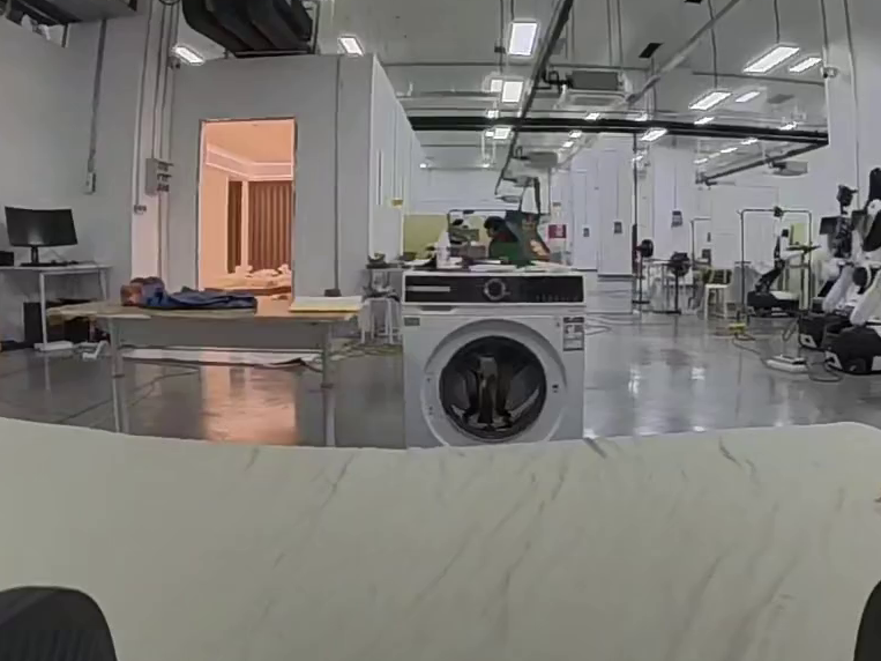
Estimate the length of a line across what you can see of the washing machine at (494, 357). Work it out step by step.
True size ≈ 58.5 cm
Endpoints: (403, 357), (583, 357)
Size in the image = 583 − 403 = 180 px
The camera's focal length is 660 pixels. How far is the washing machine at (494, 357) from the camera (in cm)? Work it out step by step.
Depth = focal length × true size / size in the image = 660 × 58.5 / 180 = 214.5 cm
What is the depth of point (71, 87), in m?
5.83
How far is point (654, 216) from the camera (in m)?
8.34
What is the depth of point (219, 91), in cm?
683.2
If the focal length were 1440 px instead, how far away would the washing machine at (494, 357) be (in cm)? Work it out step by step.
Depth = focal length × true size / size in the image = 1440 × 58.5 / 180 = 468.0 cm
